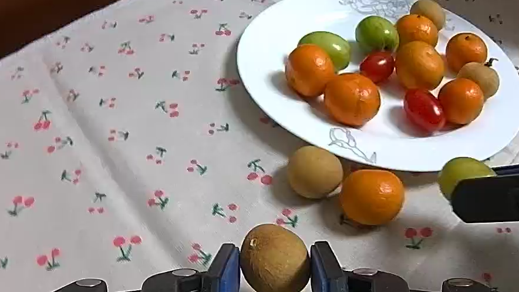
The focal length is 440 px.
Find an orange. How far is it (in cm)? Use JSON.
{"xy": [351, 98], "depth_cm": 24.5}
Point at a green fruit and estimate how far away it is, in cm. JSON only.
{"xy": [334, 45], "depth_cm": 28.0}
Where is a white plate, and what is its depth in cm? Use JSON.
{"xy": [387, 141], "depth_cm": 24.7}
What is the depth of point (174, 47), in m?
0.32
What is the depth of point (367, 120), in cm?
25.2
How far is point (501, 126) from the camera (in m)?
0.25
